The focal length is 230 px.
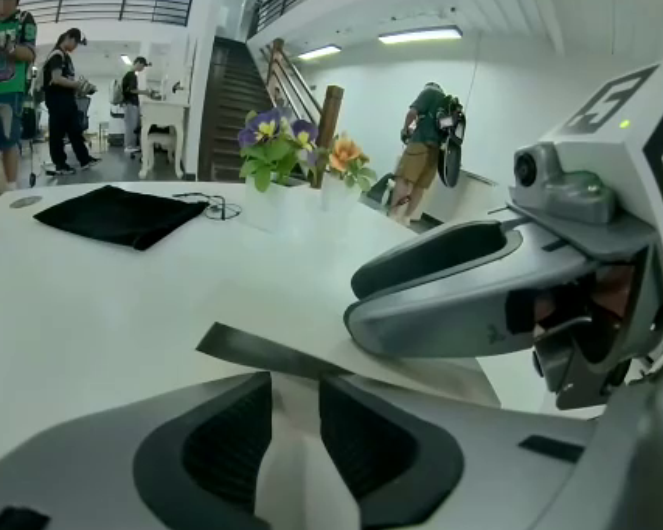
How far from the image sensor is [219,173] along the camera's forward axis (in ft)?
7.23

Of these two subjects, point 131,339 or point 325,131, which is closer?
point 131,339

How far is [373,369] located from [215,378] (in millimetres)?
100

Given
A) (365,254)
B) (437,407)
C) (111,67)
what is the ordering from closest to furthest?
(437,407)
(365,254)
(111,67)

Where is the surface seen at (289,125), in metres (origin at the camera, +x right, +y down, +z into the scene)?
(-0.043, -0.155, 0.232)

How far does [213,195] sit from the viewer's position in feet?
1.23

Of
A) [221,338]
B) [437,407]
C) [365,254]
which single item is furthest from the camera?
[365,254]

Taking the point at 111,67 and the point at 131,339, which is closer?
the point at 131,339

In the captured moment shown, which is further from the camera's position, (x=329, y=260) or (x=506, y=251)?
(x=329, y=260)

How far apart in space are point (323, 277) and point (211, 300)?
115 mm

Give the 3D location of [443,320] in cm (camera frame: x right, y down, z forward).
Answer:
(4.0, 2.0, 8.1)

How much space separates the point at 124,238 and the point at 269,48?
16.593 ft

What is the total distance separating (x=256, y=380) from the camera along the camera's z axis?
3.77 inches

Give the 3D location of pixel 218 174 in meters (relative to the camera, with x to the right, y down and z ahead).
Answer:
(-1.178, -0.962, 2.186)

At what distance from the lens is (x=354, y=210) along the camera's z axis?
527mm

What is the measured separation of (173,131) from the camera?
1883mm

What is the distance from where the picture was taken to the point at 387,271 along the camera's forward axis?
149 millimetres

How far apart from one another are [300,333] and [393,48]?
4.18 meters

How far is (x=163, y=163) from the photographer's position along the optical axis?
89.98 inches

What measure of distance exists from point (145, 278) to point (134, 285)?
0.01 meters

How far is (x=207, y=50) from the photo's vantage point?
1.42 meters

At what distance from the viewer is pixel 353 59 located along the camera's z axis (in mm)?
3143

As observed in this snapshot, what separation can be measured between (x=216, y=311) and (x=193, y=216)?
0.18 m
